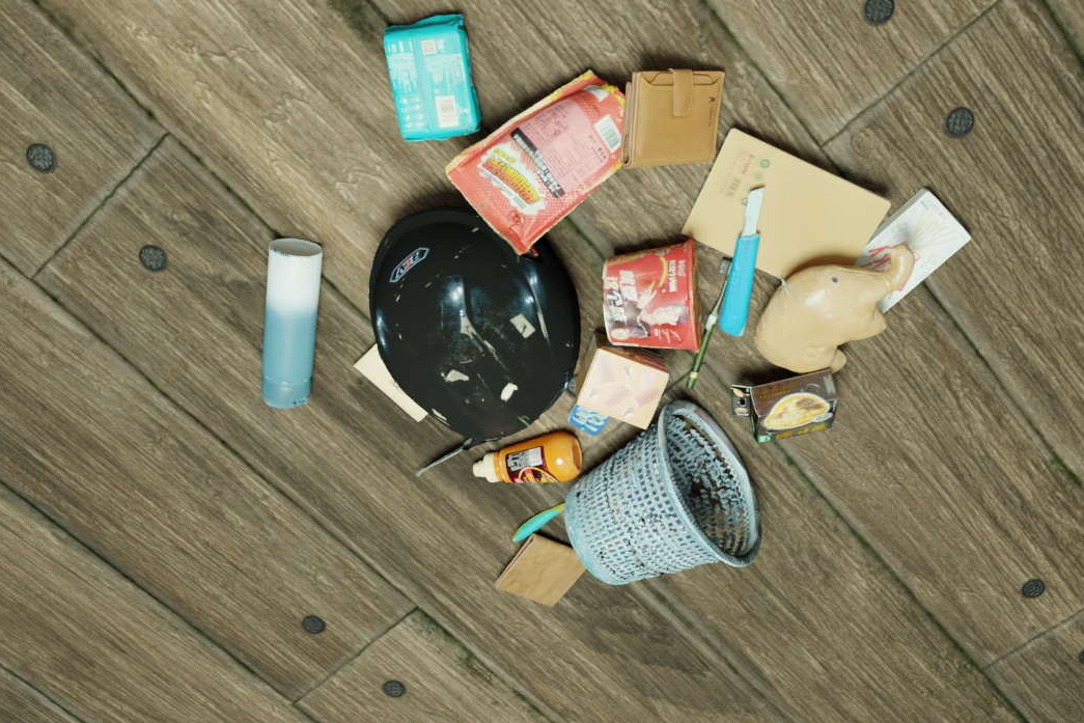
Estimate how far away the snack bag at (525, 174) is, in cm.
106.3
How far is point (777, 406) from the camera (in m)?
1.20
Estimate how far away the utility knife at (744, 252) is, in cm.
117.1
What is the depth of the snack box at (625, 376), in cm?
119.2
